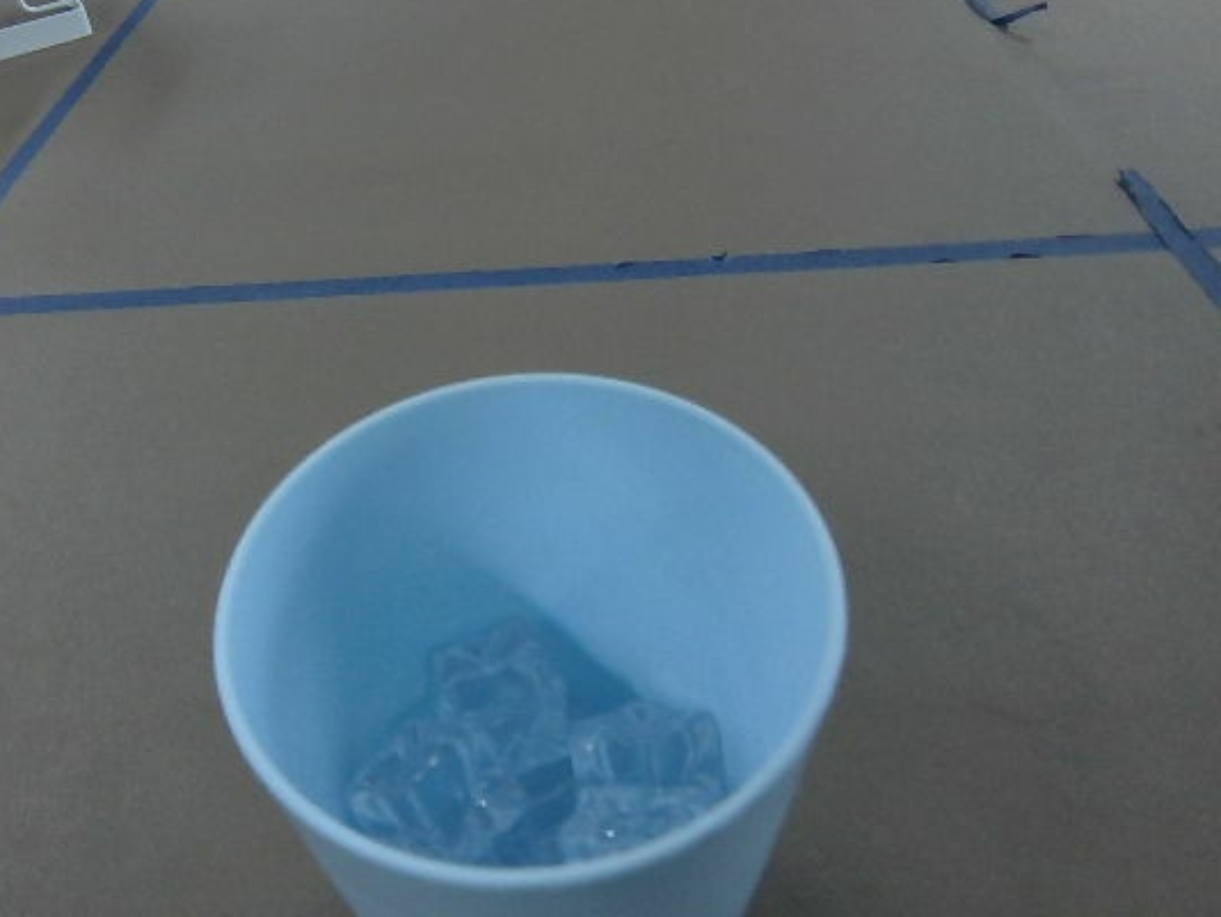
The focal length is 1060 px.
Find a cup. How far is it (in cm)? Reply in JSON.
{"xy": [597, 506], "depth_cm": 17.0}
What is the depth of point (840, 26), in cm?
46.2
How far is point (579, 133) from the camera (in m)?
0.41
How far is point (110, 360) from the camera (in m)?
0.32
